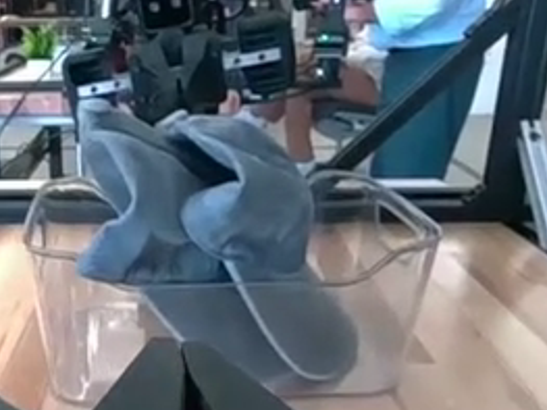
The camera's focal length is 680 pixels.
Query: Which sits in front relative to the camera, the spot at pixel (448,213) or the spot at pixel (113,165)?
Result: the spot at pixel (113,165)
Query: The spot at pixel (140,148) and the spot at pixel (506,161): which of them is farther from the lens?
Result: the spot at pixel (506,161)
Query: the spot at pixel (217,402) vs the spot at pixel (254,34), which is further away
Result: the spot at pixel (254,34)
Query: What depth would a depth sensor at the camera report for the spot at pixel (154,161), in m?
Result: about 0.377m
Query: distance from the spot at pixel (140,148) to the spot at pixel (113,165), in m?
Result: about 0.018m
